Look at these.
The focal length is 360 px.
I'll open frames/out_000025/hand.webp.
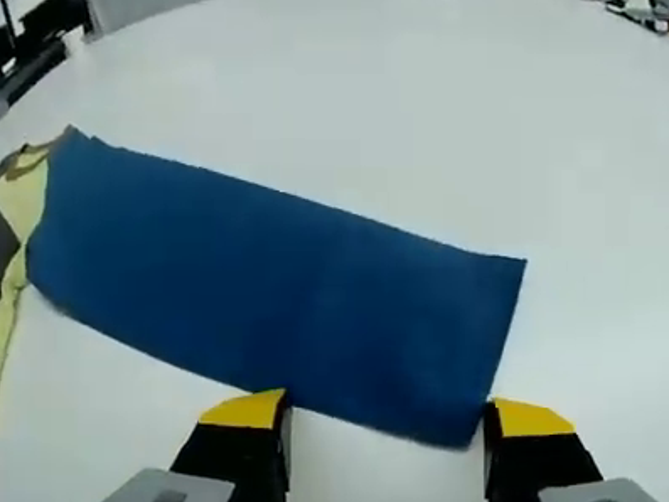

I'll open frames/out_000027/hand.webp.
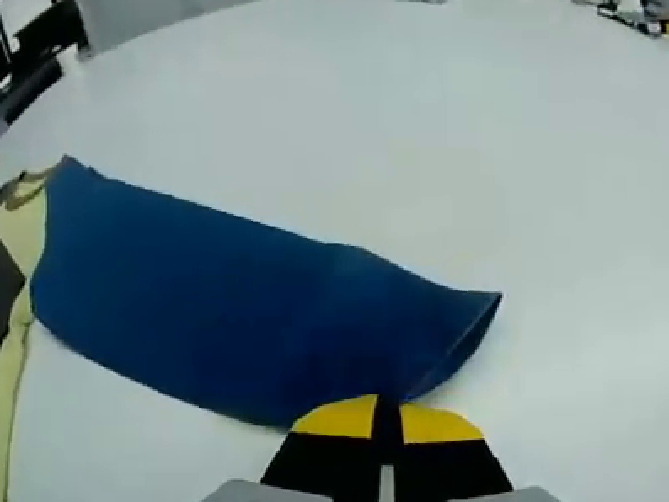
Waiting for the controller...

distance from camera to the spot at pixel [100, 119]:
39.7 cm.
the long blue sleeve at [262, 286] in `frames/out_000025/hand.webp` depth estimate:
16.0 cm.
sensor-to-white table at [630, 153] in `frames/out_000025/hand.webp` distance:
18.9 cm.
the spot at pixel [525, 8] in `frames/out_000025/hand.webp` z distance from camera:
44.5 cm.
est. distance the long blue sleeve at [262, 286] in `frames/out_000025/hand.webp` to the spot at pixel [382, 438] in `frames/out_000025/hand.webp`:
8.4 cm.
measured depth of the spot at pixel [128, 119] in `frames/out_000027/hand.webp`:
36.6 cm.
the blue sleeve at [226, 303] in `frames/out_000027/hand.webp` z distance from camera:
17.8 cm.
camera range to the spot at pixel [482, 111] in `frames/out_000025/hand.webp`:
23.3 cm.
